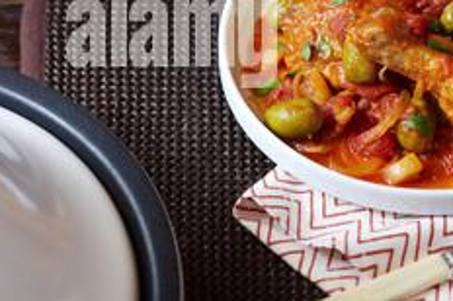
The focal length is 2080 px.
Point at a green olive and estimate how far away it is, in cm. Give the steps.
Pixel: (293, 118)
Edge pixels: (264, 118), (323, 120)
Size in pixels = √((323 − 264)² + (120 − 118)²) = 59 px
Physical size ≈ 3.2 cm
Depth = focal length × physical size / size in pixels = 2080 × 3.2 / 59 = 112.8 cm
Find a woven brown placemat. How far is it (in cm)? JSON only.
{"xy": [209, 131], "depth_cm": 117.6}
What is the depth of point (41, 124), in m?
0.983
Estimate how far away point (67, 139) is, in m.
0.978
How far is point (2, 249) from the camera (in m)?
0.887
